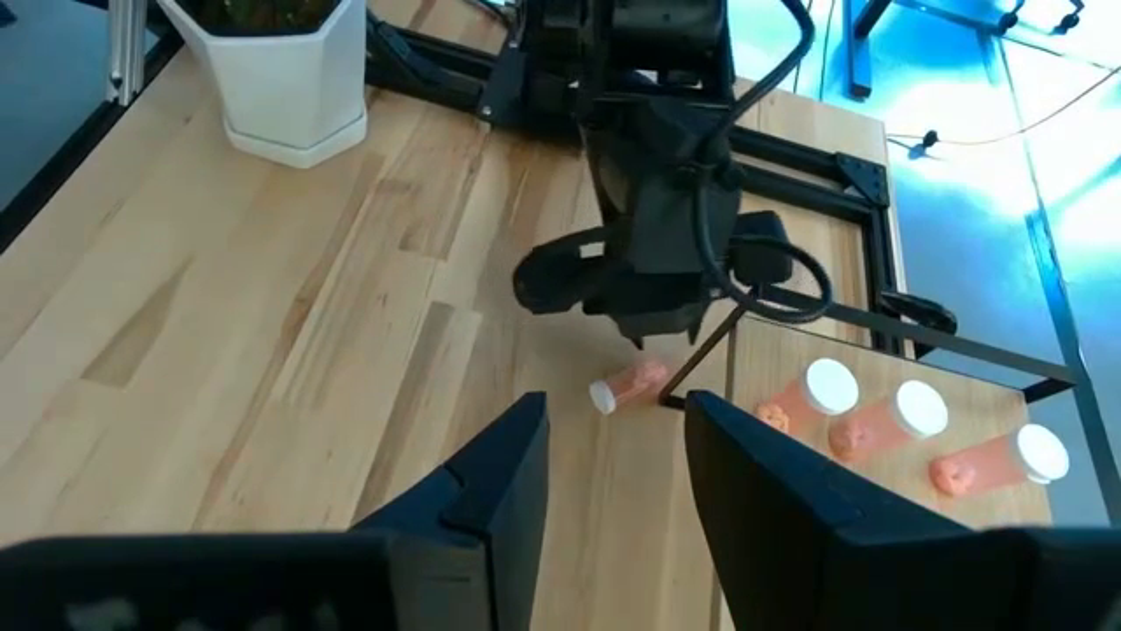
Tracing a straight line with your finger from the round white cap at pixel [831, 382] toward the pink bottle at pixel [1022, 456], do you move right or left?
Right.
Two claims: the round white cap at pixel [831, 382] is to the left of the pink bottle at pixel [1022, 456], or the round white cap at pixel [831, 382] is to the right of the pink bottle at pixel [1022, 456], from the camera's view. Which direction appears in the false claim: left or right?
Right.
